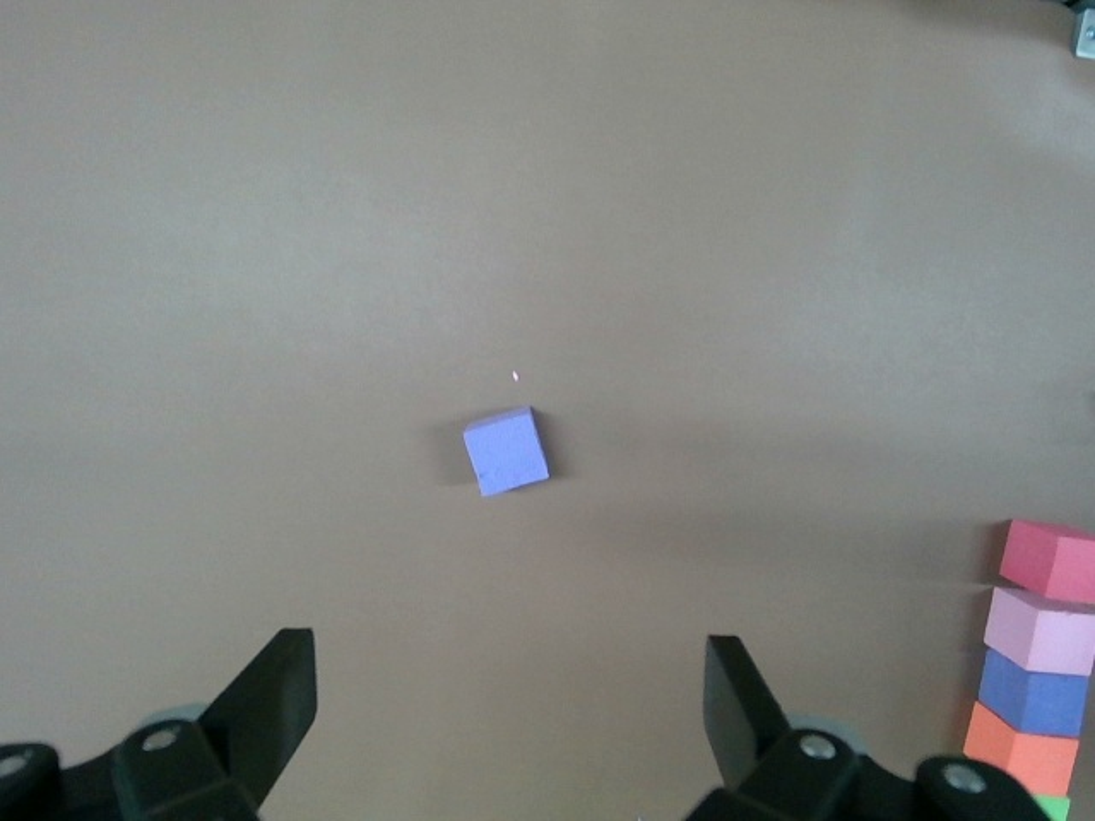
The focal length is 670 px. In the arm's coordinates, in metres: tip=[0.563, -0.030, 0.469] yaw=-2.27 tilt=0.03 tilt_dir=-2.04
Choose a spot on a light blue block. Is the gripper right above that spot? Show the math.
Light blue block: pixel (503, 443)
Going straight down, the gripper lands at: (528, 450)
Error right in the picture ≈ -0.020 m
Error up in the picture ≈ 0.007 m
Picture right, in the arm's axes = (cos(yaw), sin(yaw)) = (cos(-2.27), sin(-2.27)) = (-0.644, -0.765)
Picture up, in the arm's axes = (-sin(yaw), cos(yaw)) = (0.765, -0.644)
Move = error right × picture right + error up × picture up = -0.020 × (-0.644, -0.765) + 0.007 × (0.765, -0.644) = (0.018, 0.011) m
New position = tip + move = (0.563, -0.030) + (0.018, 0.011) = (0.581, -0.019) m
Distance to move = √(0.018² + 0.011²) = 0.021 m
Lined up (within 0.02 m)? 0.021 ≥ 0.02, so no
